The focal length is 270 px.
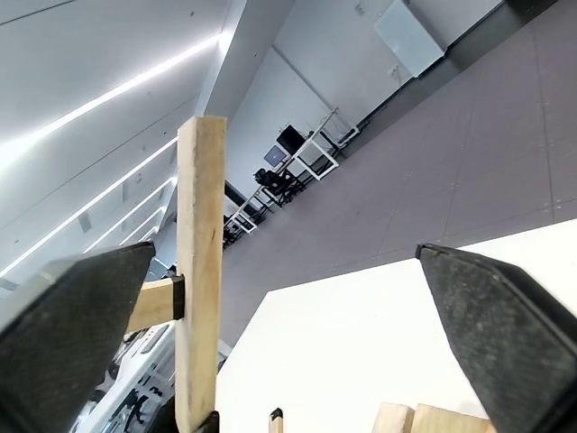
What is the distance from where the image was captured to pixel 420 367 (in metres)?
0.31

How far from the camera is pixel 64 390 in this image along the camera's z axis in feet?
0.19

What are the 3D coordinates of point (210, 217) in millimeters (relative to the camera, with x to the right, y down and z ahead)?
(-35, -6, 125)

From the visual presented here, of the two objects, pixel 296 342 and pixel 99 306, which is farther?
pixel 296 342

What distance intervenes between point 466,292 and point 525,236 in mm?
344

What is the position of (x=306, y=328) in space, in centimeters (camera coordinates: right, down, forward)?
(4.1, 20.0, 56.2)

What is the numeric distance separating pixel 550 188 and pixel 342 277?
123.3 centimetres

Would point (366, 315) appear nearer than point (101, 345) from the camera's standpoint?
No

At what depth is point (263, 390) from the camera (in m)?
0.53

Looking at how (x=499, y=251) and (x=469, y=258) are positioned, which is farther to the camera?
(x=499, y=251)

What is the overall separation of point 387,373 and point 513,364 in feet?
1.09

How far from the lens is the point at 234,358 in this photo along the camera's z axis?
73.9 centimetres

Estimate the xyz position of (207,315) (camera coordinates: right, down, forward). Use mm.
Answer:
(-39, 41, 135)

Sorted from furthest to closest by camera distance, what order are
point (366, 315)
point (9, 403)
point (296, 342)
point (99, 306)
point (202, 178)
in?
1. point (296, 342)
2. point (366, 315)
3. point (202, 178)
4. point (99, 306)
5. point (9, 403)

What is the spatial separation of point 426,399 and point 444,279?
27.7 cm

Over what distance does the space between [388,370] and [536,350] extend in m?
0.34

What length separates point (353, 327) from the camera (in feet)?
1.48

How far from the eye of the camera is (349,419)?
0.34 meters

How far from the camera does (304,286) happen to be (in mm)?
714

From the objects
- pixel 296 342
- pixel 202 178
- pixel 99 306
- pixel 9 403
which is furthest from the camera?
pixel 296 342

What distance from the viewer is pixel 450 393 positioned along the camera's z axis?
0.883ft

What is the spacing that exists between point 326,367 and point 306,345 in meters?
0.09

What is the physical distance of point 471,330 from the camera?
0.222ft
